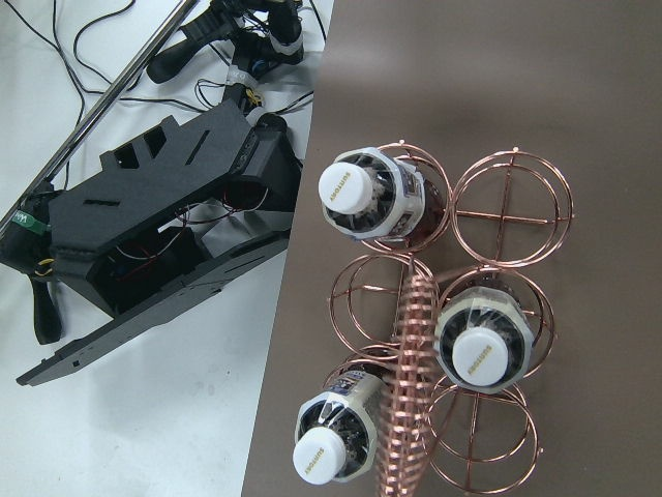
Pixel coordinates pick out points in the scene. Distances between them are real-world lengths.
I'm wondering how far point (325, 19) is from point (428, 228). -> 35.1 cm
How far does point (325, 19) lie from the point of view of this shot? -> 60.9 cm
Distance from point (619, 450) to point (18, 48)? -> 94.3 cm
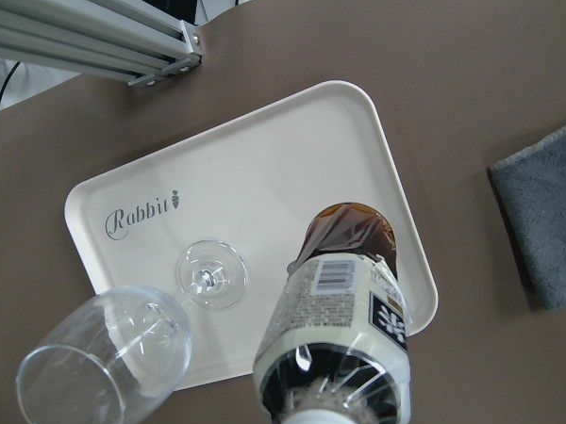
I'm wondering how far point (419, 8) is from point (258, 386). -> 31.1 cm
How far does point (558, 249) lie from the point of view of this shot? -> 33.3 cm
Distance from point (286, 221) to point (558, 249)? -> 21.6 cm
